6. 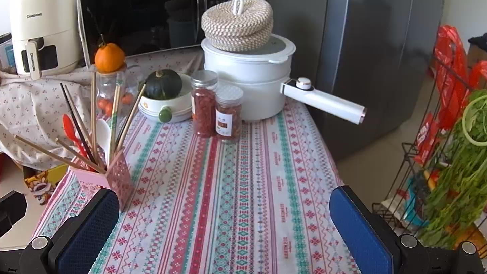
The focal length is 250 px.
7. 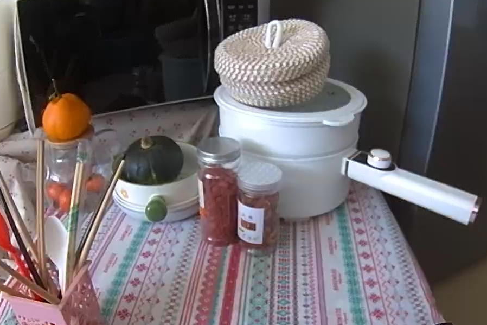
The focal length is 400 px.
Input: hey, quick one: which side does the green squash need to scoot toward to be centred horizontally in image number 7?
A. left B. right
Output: B.
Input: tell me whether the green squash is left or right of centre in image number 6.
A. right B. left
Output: B.
